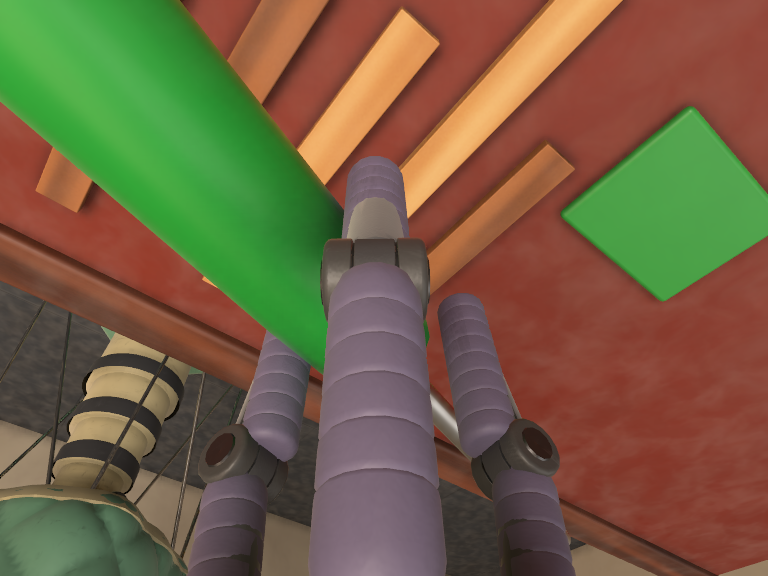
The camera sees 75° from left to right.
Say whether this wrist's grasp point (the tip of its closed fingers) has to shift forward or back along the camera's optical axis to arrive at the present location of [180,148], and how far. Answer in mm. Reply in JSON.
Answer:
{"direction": "back", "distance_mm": 49}

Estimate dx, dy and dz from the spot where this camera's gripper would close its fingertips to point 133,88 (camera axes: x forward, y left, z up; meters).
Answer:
(-0.055, 0.037, 0.034)

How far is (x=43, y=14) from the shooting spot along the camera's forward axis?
0.231ft

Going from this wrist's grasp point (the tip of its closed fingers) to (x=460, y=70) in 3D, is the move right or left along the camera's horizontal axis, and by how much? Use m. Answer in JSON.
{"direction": "right", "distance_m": 0.047}

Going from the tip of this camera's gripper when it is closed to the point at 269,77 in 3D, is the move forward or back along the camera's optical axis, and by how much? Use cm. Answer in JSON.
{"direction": "forward", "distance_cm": 15.5}

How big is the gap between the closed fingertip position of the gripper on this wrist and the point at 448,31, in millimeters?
210

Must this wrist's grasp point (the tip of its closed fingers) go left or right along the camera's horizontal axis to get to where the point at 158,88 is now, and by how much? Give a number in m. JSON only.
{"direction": "left", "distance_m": 0.034}

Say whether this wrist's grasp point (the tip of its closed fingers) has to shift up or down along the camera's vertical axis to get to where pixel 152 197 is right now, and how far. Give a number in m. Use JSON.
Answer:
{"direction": "up", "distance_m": 0.019}

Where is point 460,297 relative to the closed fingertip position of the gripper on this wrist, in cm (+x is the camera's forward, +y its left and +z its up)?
(1.1, -2.4, 0.0)

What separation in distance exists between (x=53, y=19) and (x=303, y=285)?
0.191 feet

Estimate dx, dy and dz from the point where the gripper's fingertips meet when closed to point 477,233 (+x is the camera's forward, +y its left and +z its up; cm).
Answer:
(22.4, -6.9, 4.2)

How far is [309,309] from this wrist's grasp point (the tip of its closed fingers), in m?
0.030

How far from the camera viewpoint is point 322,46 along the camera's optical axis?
284 millimetres

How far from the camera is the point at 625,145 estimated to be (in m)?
0.322

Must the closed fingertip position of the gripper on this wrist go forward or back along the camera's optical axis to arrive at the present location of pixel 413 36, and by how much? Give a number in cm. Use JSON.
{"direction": "forward", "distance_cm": 14.1}

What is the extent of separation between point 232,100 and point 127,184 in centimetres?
2.4

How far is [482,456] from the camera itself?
115 mm

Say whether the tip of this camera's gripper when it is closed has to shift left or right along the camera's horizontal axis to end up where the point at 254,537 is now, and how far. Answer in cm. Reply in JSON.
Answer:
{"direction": "left", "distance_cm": 2.4}

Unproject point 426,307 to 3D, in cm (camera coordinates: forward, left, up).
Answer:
(7.6, -0.6, -0.3)
